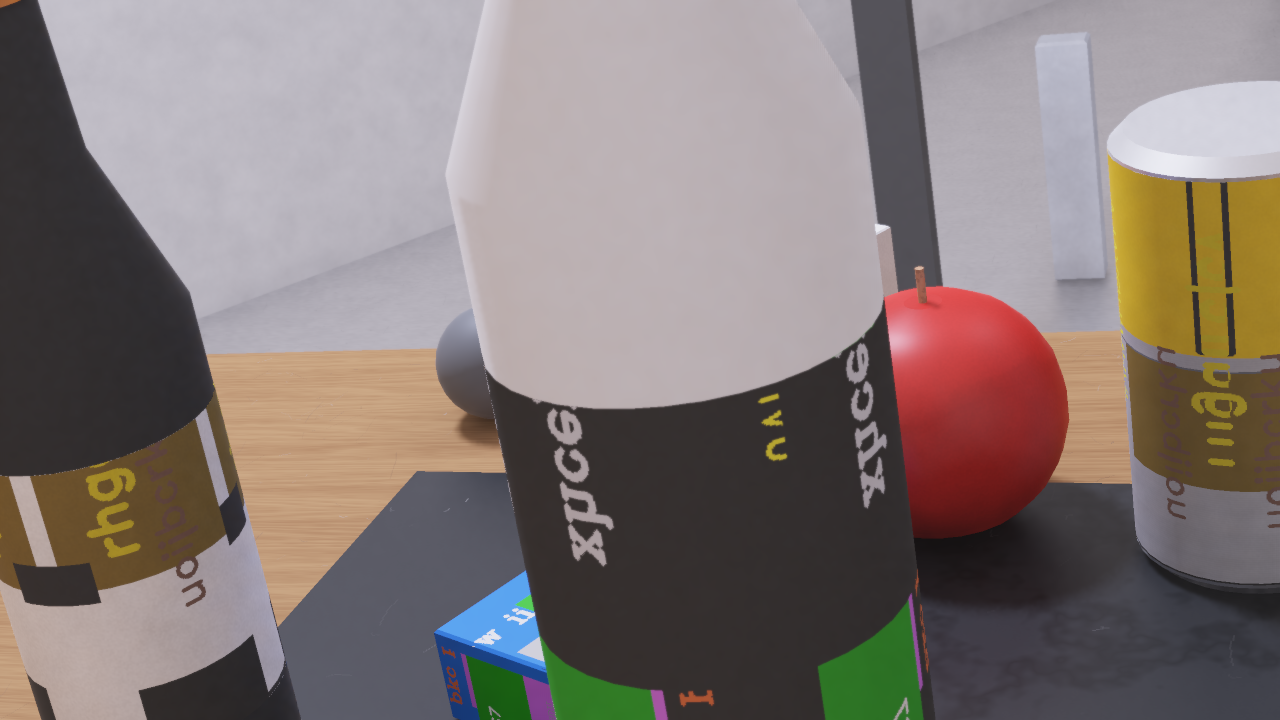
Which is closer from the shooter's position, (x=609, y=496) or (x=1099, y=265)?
(x=609, y=496)

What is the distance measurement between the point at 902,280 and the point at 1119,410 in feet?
5.771

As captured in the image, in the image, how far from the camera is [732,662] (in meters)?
0.386

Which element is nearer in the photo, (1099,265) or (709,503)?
(709,503)

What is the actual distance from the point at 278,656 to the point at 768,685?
6.82 inches

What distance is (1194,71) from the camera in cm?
373.3

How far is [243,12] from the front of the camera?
3.302 m

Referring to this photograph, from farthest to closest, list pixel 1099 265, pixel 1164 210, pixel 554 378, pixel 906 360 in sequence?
pixel 1099 265 > pixel 906 360 > pixel 1164 210 > pixel 554 378

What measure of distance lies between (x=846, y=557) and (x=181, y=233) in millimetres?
3050

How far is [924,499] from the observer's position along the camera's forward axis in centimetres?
58.3

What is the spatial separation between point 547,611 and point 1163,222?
0.207m

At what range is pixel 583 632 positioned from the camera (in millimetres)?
395

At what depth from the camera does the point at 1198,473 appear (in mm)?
549

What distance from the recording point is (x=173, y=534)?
48.3 centimetres

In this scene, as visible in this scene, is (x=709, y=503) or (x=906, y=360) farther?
(x=906, y=360)

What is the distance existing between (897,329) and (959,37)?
3664mm

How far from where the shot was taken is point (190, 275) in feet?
11.022

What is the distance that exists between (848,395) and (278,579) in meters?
0.321

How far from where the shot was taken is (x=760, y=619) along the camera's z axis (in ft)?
1.257

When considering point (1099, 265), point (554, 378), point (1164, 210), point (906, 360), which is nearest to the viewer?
point (554, 378)

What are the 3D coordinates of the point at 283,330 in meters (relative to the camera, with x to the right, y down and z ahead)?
(-0.549, -0.045, 3.278)

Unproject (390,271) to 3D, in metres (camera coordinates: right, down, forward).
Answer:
(-0.404, -0.143, 3.446)

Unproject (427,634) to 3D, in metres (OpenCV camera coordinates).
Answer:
(-0.061, 0.079, 0.610)
